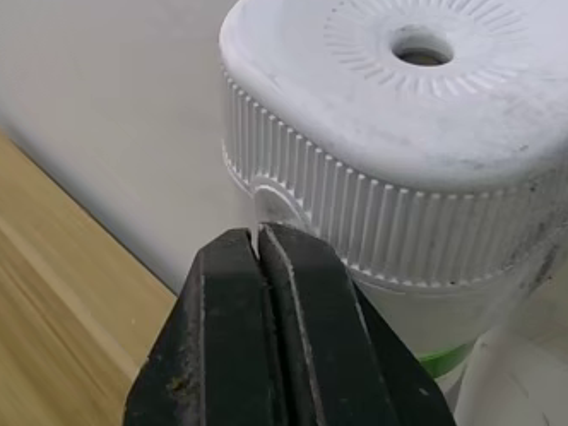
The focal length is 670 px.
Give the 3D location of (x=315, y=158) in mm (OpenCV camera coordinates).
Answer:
(4, -7, 88)

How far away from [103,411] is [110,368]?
2.8 centimetres

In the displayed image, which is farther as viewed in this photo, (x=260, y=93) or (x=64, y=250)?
(x=64, y=250)

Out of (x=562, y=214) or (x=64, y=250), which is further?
(x=64, y=250)

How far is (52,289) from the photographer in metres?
0.417

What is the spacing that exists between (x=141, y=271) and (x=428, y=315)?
352 mm

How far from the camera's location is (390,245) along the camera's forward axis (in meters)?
0.088

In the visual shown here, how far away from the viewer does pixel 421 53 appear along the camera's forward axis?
0.338ft

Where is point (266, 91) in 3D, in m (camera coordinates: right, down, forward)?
(-0.003, -0.017, 0.091)

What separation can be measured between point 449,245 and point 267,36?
0.039 meters

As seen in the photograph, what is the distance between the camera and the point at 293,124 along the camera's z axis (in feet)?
0.291

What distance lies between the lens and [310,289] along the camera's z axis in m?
0.074

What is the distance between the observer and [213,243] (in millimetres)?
86

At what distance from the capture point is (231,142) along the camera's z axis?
105 mm

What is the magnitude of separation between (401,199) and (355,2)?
36 mm

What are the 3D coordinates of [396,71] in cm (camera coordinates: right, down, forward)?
(1.5, -2.0, 9.4)

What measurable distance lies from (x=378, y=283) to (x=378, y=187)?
0.045ft

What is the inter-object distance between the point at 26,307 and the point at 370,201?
1.205 feet

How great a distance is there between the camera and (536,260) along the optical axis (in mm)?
103

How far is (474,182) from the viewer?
0.085 metres
